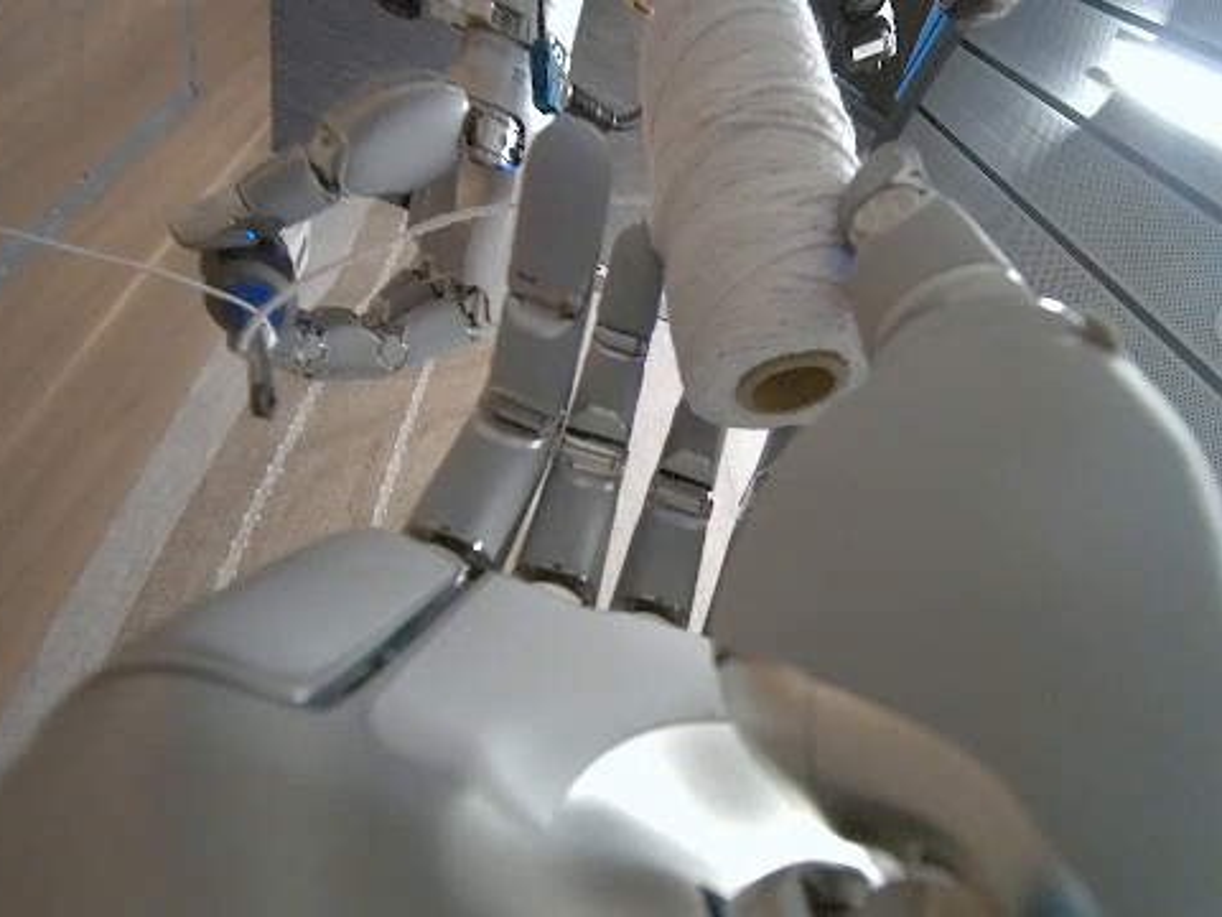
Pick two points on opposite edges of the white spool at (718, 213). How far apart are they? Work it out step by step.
True size ≈ 4.1 cm
Edge pixels: (649, 218), (835, 205)
Size in pixels = √((835 − 649)² + (218 − 205)²) = 186 px
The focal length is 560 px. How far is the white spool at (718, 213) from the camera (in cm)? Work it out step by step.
Distance from the camera = focal length × true size / size in pixels = 560 × 4.1 / 186 = 12.3 cm
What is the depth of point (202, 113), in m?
0.521
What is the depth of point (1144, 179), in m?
1.224
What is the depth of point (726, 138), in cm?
12.2
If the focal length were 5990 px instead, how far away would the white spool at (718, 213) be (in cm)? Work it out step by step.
Distance from the camera = focal length × true size / size in pixels = 5990 × 4.1 / 186 = 132.0 cm
